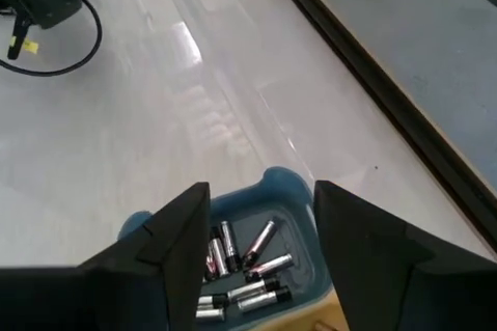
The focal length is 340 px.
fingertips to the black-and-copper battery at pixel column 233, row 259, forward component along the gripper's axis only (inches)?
5.5 inches.

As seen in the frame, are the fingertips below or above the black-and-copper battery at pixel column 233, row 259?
Above.

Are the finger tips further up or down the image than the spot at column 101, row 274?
Up.

